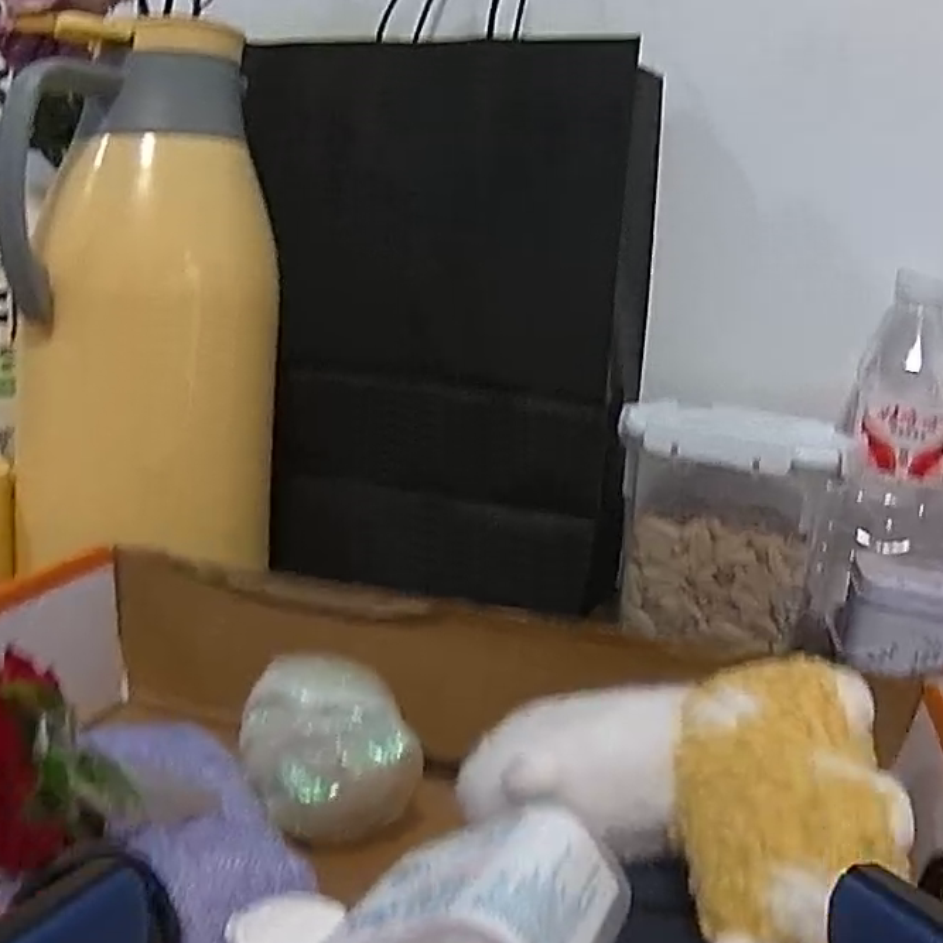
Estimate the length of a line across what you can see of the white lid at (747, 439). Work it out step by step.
Physical span ≈ 11.4 cm
Endpoints: (622, 418), (844, 456)
Apparent span = sqrt((844 - 622)^2 + (456 - 418)^2) = 225 px
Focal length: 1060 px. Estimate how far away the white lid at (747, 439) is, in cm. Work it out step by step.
Distance = focal length * physical span / apparent span = 1060 * 11.4 / 225 = 53.7 cm
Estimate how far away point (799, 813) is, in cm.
23.3
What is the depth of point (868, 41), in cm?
53.6
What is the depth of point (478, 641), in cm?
37.9
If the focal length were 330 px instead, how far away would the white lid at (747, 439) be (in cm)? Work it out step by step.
Distance = focal length * physical span / apparent span = 330 * 11.4 / 225 = 16.7 cm
